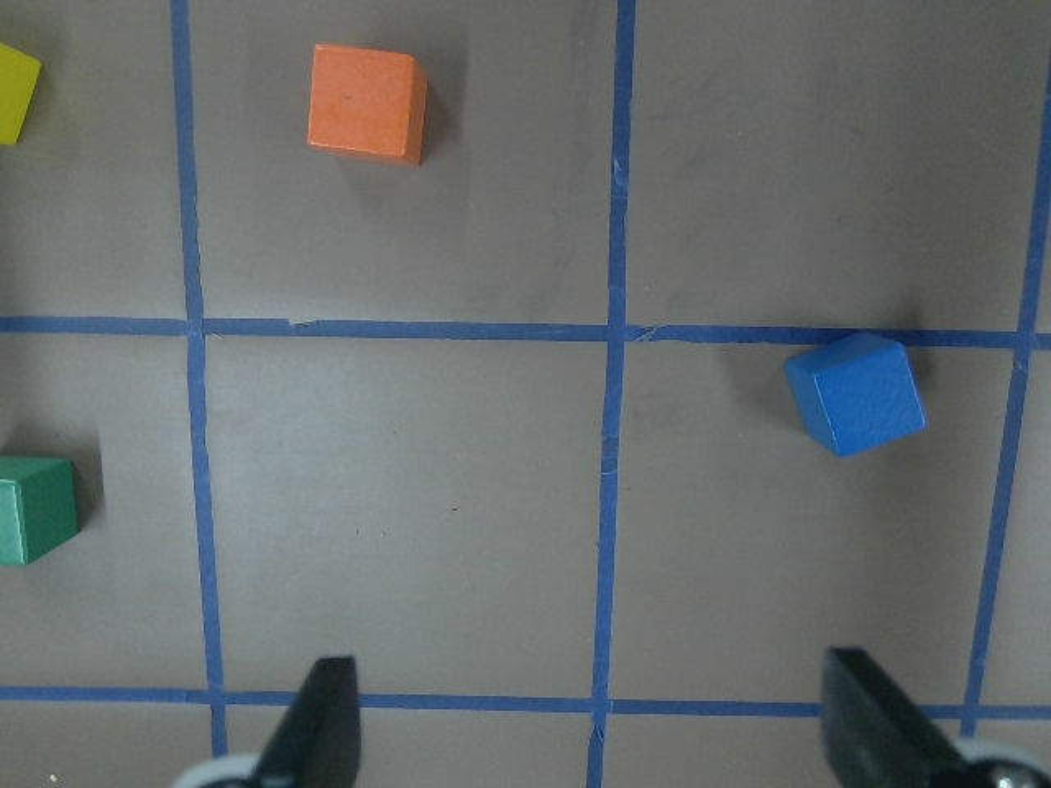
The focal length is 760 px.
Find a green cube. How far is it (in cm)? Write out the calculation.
Position in the image: (38, 504)
Edges: (39, 458), (39, 555)
Apparent span = 555 − 458 = 97 px
Physical span ≈ 5.6 cm
Depth = focal length × physical span / apparent span = 760 × 5.6 / 97 = 43.9 cm
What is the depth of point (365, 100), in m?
0.374
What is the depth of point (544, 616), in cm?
47.5
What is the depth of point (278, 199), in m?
0.431
